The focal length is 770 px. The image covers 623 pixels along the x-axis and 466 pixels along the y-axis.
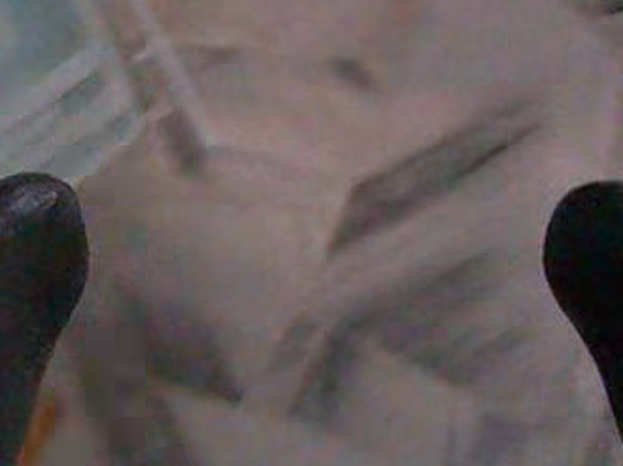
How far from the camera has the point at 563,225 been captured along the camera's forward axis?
105 mm

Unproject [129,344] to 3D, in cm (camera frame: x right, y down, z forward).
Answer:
(-22.9, 13.9, 96.9)

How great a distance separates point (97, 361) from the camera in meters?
0.962

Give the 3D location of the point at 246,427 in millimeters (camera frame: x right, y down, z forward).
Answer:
(-76, 221, 898)

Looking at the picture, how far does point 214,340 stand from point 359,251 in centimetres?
21.5

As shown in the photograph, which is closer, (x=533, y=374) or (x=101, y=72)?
(x=101, y=72)

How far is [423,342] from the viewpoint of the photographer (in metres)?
0.927

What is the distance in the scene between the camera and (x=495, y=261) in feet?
3.179

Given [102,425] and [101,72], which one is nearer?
[101,72]

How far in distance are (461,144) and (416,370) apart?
13.33 inches

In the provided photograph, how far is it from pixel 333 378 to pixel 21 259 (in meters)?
0.855

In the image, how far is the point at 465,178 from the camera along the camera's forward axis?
3.420 ft

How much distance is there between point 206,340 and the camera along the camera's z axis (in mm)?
960

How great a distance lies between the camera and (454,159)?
41.90 inches

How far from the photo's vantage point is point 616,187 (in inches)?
3.78

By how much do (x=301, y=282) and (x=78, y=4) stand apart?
0.464 m

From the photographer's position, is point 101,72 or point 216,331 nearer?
point 101,72

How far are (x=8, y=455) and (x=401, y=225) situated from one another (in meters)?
0.946

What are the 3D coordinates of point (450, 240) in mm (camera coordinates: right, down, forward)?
(173, 9, 992)

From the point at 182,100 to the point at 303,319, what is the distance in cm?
36.2

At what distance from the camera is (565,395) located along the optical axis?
0.880 m
